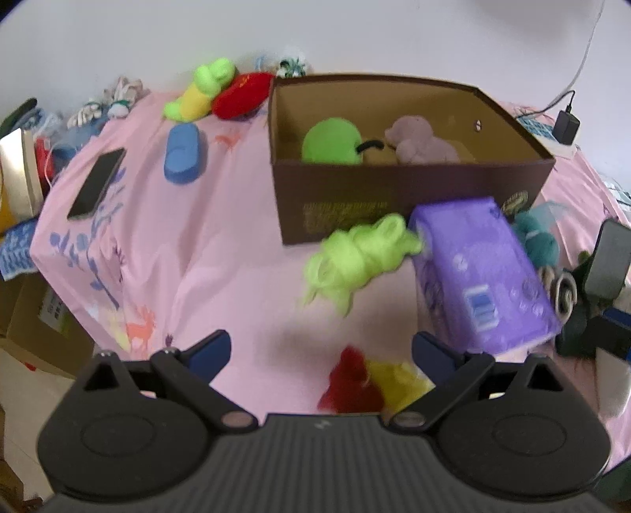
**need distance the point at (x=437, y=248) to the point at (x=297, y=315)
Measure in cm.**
13.9 cm.

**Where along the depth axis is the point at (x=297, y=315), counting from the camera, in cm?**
26.7 cm.

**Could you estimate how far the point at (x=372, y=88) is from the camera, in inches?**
14.2 in.

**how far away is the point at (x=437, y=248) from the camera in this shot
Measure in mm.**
240 mm.

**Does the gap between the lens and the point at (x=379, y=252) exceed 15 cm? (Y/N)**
Y.

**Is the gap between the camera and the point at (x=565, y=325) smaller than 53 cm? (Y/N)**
Y.

